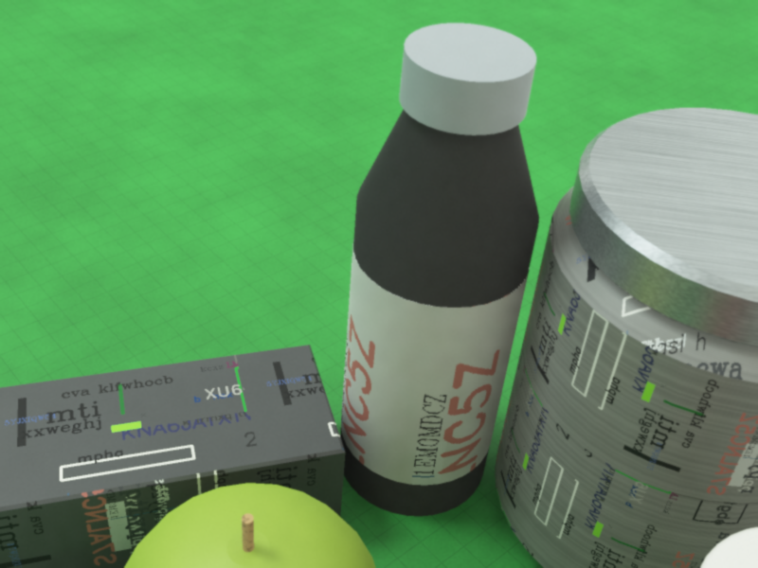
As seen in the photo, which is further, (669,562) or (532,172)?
(532,172)

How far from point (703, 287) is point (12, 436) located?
179 mm

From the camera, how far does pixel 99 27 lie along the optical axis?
0.52m

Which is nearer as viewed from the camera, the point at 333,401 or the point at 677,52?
the point at 333,401

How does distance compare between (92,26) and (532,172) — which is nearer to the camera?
(532,172)

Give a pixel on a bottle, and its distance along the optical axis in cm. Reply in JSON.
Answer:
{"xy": [439, 272], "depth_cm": 22.0}

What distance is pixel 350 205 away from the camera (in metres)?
0.41

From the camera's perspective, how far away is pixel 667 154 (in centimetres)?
22.6

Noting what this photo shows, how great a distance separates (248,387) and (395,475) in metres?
0.05

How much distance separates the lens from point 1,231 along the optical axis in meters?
0.37

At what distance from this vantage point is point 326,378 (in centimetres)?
32.2

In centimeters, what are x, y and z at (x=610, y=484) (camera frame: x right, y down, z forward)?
(5.7, 4.9, 22.8)

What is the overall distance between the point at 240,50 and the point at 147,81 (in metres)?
0.06

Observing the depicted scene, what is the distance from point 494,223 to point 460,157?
0.02m

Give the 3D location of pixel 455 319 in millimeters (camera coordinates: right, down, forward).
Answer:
(19, 9, 230)

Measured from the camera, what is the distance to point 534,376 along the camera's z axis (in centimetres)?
24.2

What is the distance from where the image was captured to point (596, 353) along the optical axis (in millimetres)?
213

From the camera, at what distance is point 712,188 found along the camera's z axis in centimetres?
21.5
